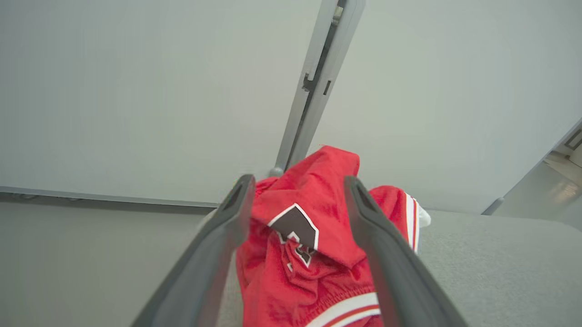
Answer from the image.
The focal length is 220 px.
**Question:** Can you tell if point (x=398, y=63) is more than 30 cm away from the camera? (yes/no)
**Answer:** yes

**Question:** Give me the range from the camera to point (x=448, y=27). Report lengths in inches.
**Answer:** 19.6

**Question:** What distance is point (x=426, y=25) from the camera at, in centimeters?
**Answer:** 48.9

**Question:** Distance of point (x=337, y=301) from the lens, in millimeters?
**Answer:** 179

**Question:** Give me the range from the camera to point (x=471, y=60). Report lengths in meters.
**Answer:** 0.557

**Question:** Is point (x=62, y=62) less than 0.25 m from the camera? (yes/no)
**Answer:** no

